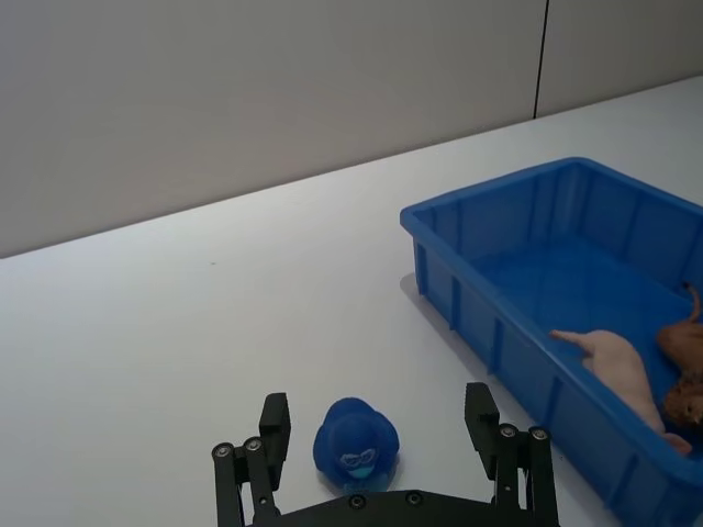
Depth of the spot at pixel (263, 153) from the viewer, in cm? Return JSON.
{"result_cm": 54.7}

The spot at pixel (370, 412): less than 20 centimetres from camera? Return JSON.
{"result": false}

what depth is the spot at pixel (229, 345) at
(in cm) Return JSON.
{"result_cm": 33.6}

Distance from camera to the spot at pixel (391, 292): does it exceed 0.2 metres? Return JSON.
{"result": true}

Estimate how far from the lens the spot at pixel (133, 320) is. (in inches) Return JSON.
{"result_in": 14.7}

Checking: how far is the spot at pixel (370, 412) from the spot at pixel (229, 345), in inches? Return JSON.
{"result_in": 5.5}

